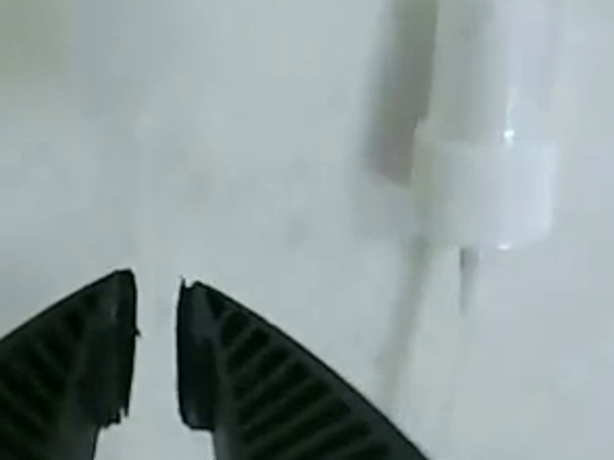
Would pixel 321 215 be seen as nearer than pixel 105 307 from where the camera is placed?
No

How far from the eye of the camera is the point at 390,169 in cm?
17.4

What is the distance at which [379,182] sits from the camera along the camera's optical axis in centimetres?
17.5

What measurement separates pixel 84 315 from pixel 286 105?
2.39 inches

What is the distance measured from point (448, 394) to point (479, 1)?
0.08 meters

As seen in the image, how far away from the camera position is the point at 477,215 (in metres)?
0.18

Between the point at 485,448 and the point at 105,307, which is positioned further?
the point at 485,448

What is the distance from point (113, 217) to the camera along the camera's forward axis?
17.2cm

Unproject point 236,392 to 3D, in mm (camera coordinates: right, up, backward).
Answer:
(-9, -20, -114)

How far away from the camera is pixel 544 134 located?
175 mm

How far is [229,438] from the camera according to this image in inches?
4.22

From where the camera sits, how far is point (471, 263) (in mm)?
184

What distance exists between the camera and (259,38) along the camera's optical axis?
0.16m

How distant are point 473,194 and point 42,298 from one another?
8.4 cm

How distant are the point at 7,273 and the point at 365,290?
0.227ft

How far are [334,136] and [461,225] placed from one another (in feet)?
0.10

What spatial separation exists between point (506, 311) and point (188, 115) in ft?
0.24

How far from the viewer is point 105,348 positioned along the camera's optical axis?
122mm

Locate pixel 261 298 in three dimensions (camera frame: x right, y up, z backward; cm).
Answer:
(-0.9, -1.3, -18.2)

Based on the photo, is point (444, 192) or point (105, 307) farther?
point (444, 192)

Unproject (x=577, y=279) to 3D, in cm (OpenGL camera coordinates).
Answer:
(5.1, -0.9, -18.7)
